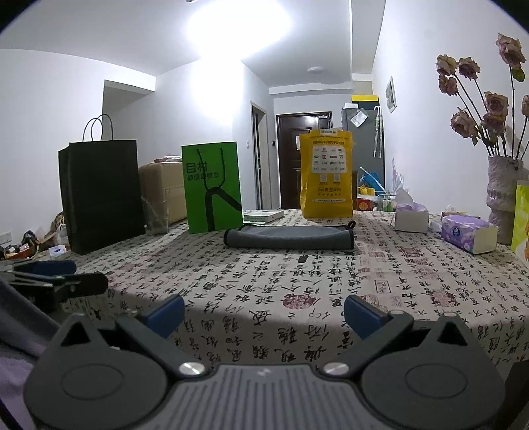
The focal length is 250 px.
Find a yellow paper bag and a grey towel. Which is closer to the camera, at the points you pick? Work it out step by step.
Yellow paper bag: at (326, 196), depth ≈ 81.8 cm
Grey towel: at (248, 236), depth ≈ 55.5 cm
Depths: 55.5 < 81.8
Answer: grey towel
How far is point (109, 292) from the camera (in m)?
0.370
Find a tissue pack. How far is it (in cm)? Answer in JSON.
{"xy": [472, 235], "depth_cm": 39.8}
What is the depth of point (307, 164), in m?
0.838
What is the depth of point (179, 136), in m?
3.209
